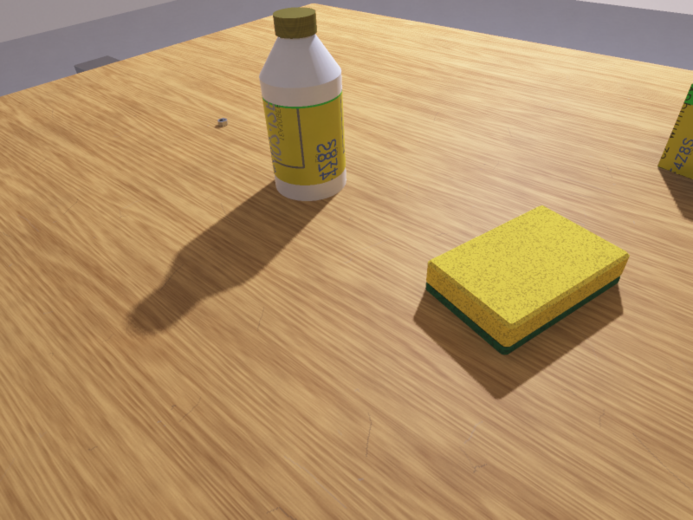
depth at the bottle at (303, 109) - 13.8 inches.
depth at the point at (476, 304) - 10.8 inches.
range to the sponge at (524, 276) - 11.3 inches.
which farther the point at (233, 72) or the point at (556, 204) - The point at (233, 72).
